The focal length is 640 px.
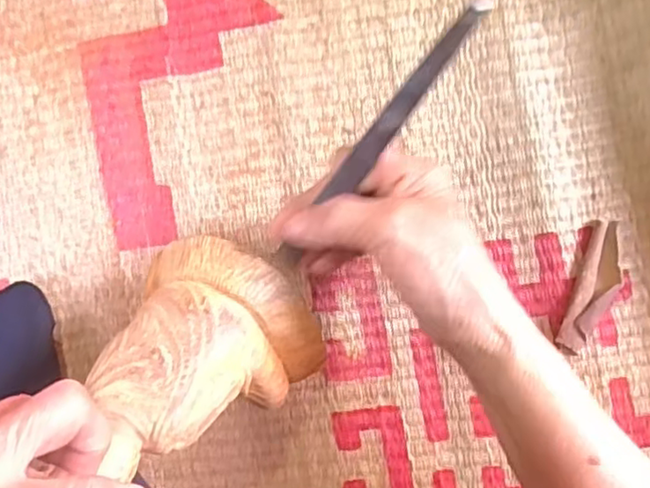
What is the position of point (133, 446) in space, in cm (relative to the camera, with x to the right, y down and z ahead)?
(-8.7, 9.1, 28.9)

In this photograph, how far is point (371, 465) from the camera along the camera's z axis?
0.406 meters

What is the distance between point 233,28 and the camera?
0.413 meters

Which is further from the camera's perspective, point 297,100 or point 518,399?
point 297,100

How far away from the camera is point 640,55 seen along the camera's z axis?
37.1 cm

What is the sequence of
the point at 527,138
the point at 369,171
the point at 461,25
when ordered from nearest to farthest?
the point at 461,25, the point at 369,171, the point at 527,138

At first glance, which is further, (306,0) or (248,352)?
(306,0)

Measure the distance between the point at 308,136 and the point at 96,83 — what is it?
0.474ft

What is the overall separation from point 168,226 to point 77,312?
0.086m

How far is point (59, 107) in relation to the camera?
16.70 inches

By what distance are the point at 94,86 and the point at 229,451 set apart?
0.254m

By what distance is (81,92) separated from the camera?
42.1cm

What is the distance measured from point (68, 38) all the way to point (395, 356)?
0.299 meters

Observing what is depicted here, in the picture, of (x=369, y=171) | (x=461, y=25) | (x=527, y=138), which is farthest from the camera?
(x=527, y=138)

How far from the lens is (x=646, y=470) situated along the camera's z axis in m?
0.282

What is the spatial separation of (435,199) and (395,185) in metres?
0.022

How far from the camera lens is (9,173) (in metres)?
0.426

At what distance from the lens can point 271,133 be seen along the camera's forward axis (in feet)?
1.348

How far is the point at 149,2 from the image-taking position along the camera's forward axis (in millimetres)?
414

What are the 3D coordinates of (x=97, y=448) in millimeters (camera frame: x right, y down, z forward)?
(-93, 83, 260)

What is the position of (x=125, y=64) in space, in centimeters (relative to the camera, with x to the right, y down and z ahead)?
(-13.1, -11.7, 41.9)

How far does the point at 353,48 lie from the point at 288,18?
4.5 centimetres

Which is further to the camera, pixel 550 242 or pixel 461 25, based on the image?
pixel 550 242
